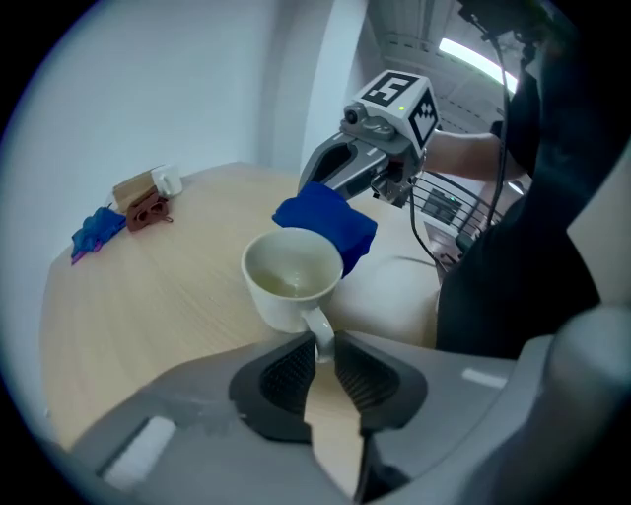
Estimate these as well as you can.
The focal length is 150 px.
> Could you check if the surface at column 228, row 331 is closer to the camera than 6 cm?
Nope.
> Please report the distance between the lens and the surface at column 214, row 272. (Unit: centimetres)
19.0 cm.
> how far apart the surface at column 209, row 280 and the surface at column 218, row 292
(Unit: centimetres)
2.6 cm.
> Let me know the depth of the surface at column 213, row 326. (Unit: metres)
0.138 m.
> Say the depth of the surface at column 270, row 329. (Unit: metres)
0.153 m.
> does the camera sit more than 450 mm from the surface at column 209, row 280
Nope.
